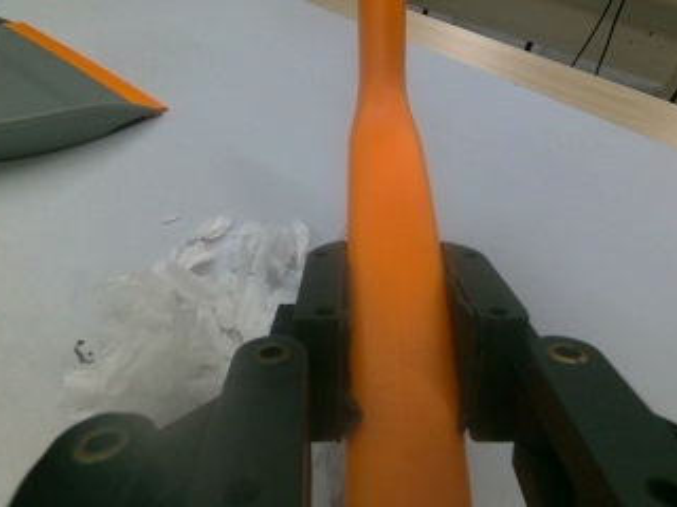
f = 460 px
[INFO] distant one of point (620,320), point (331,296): Point (620,320)
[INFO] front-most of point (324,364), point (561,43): Point (324,364)
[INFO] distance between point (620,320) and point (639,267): 0.036 m
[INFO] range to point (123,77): 0.313 m
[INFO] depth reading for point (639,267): 0.208 m
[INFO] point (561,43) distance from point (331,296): 1.425 m
